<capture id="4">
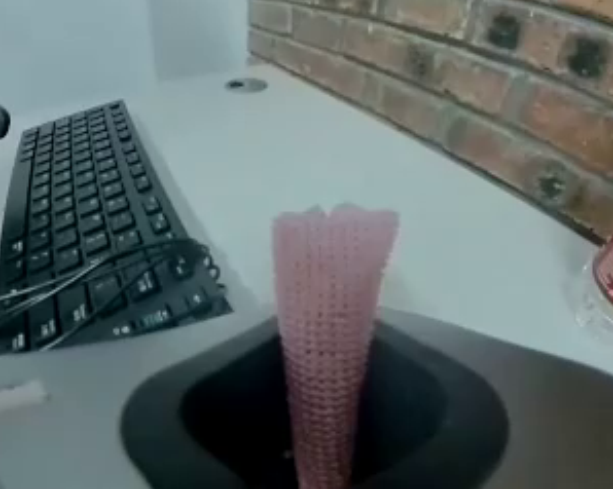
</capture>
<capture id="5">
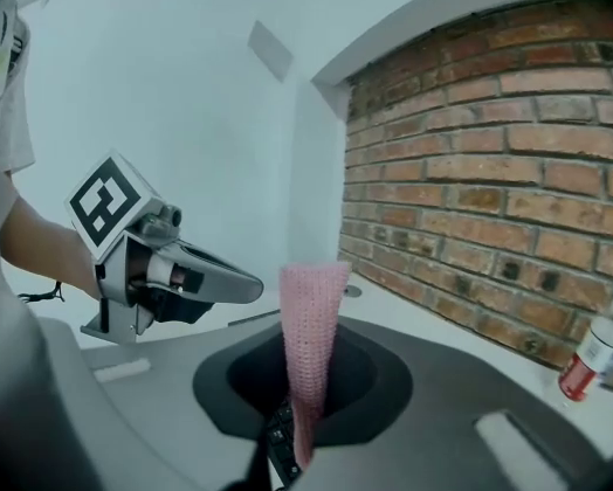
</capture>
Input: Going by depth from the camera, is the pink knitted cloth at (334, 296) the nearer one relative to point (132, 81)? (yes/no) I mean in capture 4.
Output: yes
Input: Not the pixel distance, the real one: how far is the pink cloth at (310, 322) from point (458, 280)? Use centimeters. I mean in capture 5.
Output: about 38.9 centimeters
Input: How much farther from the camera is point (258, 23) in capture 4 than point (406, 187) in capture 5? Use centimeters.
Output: 10.2 centimeters
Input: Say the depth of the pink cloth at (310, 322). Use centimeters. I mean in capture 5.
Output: about 7.6 centimeters
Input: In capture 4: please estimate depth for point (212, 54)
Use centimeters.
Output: about 54.9 centimeters
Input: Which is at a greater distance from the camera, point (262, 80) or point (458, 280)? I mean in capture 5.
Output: point (262, 80)
